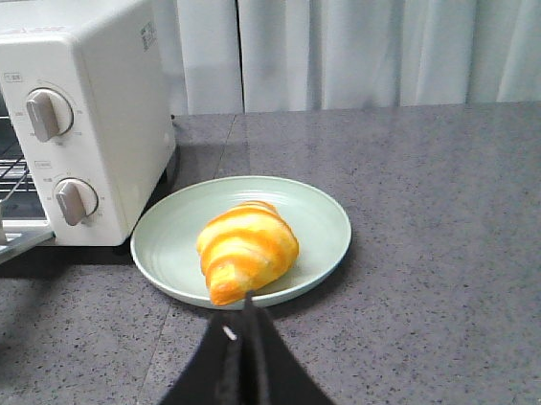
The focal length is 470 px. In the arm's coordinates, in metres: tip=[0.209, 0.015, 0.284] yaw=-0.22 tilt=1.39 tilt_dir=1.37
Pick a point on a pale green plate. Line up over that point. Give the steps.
Pale green plate: pixel (163, 243)
Where the gripper would land: below the image
Offset right in the image ≈ -0.088 m
Offset up in the image ≈ 0.287 m
Image right, in the arm's axes = (cos(yaw), sin(yaw)) = (cos(-0.22), sin(-0.22)) = (0.976, -0.218)
Image up, in the arm's axes = (-sin(yaw), cos(yaw)) = (0.218, 0.976)
Move = offset right · image right + offset up · image up = -0.088 · (0.976, -0.218) + 0.287 · (0.218, 0.976) = (-0.023, 0.299) m
Target = tip + move = (0.209, 0.015) + (-0.023, 0.299) = (0.186, 0.314) m
Length of the move = √((-0.023)² + 0.299²) = 0.300 m
Lined up before the move (within 0.02 m)? 0.300 ≥ 0.02, so no
